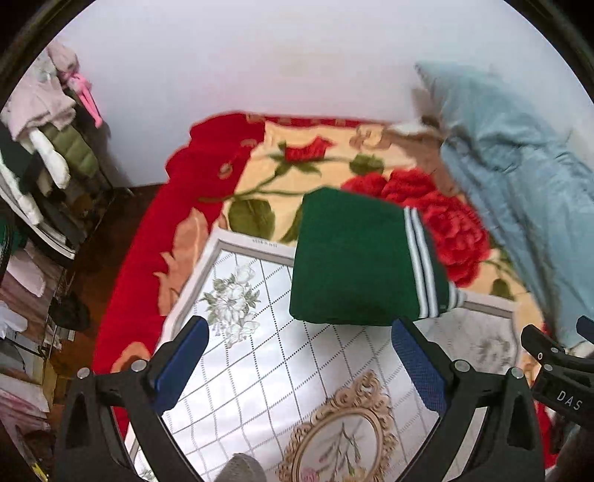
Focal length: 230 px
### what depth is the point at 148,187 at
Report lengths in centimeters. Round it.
Approximately 133 centimeters

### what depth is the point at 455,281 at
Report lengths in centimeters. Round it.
Approximately 42 centimeters

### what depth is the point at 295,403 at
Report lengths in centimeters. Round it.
Approximately 32 centimeters

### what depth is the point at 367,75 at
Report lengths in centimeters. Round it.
Approximately 69 centimeters

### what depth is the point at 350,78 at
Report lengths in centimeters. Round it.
Approximately 72 centimeters

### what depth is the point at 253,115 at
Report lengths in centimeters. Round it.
Approximately 90 centimeters

